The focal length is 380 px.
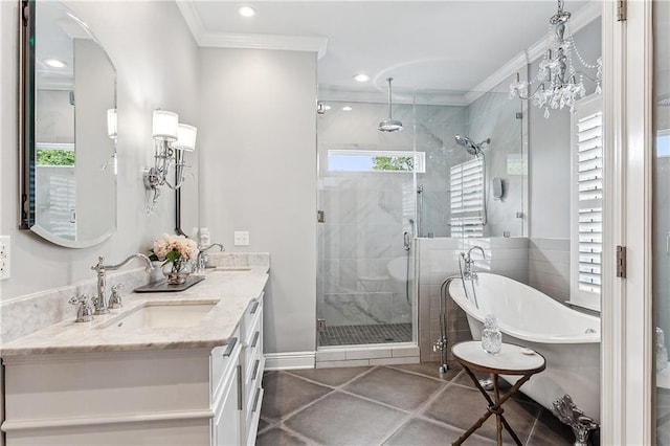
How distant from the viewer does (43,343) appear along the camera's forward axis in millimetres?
1022

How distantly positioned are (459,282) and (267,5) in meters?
2.66

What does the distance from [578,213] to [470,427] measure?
71.4 inches

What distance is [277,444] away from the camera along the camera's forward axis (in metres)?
2.08

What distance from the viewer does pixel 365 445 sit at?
2.07 meters

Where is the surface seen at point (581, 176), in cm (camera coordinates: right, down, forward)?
(189, -36, 288)

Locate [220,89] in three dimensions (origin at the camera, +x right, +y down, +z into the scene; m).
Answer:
(-0.97, -1.13, 3.18)

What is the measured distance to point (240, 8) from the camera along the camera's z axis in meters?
2.77

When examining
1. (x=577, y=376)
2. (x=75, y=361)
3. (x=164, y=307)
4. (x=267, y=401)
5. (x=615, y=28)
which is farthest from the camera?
(x=267, y=401)

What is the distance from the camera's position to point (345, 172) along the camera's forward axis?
379 centimetres

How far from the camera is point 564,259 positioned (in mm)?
3119

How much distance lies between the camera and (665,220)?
3.68 feet

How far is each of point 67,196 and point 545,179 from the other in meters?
3.50

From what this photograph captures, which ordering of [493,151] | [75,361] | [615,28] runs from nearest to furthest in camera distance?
[75,361]
[615,28]
[493,151]

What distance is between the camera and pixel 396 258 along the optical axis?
12.6ft

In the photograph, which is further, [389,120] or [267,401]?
[389,120]

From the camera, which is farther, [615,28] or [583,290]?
[583,290]

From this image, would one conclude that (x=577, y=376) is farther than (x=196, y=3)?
No

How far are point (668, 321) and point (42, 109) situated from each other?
206cm

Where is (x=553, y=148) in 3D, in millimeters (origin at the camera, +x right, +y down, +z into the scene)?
(1894, -649, 3256)

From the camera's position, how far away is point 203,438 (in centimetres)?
106

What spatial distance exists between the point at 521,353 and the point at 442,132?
261cm

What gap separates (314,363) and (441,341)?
3.62 feet
